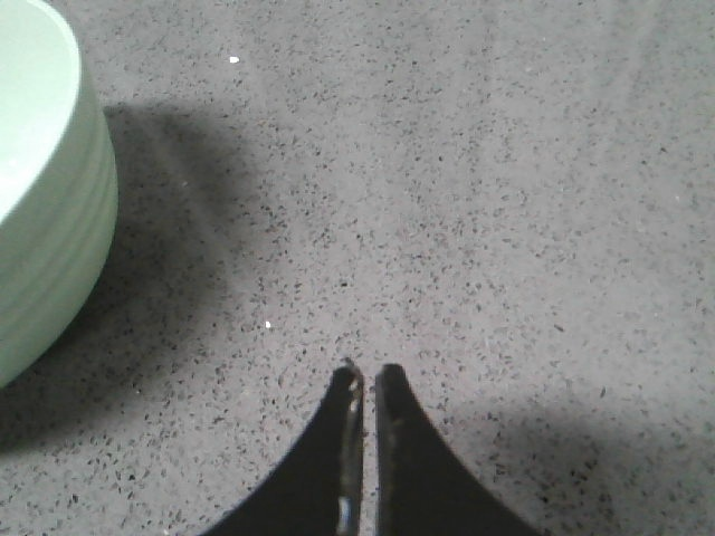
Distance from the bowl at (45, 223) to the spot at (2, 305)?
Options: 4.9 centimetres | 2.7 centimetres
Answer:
2.7 centimetres
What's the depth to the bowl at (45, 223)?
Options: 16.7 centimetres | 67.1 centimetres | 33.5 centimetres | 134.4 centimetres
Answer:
16.7 centimetres
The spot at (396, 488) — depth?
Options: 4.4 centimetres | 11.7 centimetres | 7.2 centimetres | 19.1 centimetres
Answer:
7.2 centimetres
